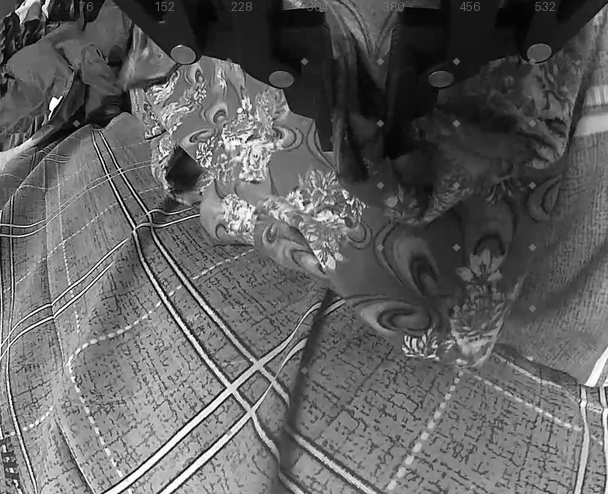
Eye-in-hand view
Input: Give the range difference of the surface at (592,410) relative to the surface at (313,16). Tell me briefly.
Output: Just about 20 mm.
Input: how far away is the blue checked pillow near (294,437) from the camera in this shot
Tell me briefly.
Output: 101 mm, roughly.
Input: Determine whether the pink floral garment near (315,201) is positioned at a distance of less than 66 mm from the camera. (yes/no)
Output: No.
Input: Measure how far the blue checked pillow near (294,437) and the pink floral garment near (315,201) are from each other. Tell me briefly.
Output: I get 90 mm.
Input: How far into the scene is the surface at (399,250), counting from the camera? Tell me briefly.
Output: Depth: 105 mm.
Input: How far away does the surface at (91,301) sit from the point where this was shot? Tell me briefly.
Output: The depth is 158 mm.
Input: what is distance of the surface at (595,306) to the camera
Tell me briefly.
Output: Roughly 87 mm.
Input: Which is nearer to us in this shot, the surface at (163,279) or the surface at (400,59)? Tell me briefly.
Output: It's the surface at (400,59).
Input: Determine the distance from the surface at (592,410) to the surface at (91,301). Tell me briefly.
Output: Estimated: 255 mm.
